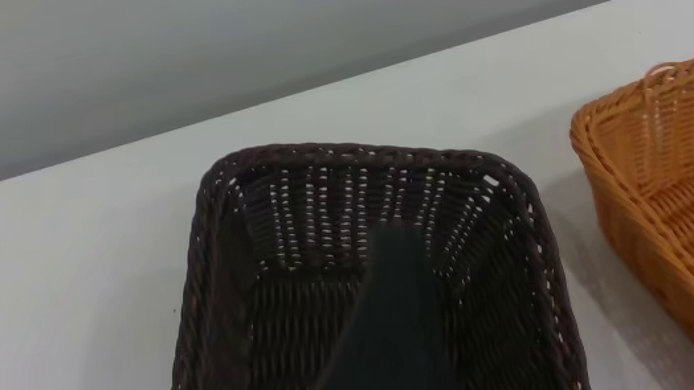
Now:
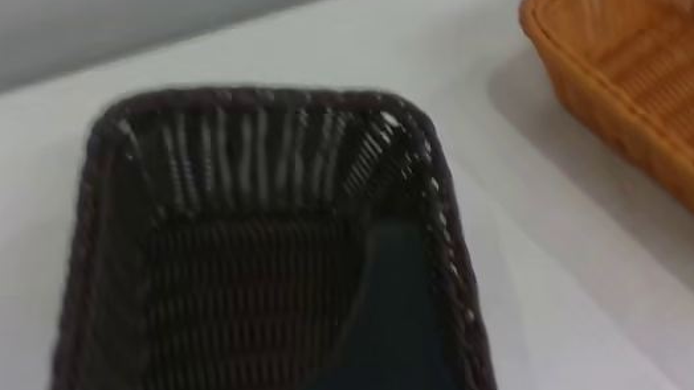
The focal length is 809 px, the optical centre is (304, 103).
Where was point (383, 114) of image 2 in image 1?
[484, 175]
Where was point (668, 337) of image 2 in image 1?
out of view
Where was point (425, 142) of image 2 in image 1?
[528, 204]
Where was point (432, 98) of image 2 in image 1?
[534, 158]
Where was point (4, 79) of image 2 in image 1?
[116, 133]
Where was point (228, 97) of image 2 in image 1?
[330, 153]
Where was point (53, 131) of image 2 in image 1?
[163, 184]
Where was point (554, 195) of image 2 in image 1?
hidden
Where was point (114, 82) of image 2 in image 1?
[220, 138]
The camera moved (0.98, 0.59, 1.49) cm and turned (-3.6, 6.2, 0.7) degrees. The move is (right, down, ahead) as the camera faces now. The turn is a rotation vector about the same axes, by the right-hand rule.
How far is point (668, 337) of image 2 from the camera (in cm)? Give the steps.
Match in image 1: out of view, so can't triangulate
Depth by eye ≈ 57.7 cm
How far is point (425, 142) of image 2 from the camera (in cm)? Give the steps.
Match in image 1: (528, 204)
Lens distortion: small
Corrected for the turn = (528, 204) rotated by (3.6, -6.2, -0.7) degrees = (436, 149)
Disparity in x = 436 - 425 = 11 px
Pixels from centre = 436 - 304 = 132 px
Depth = (focal length × move right - pixels from centre × move ahead) / disparity = (809 × 0.98 - 132 × 1.49) / 11 = (792.82 - 196.68) / 11 = 596.14 / 11 = 54.2 cm
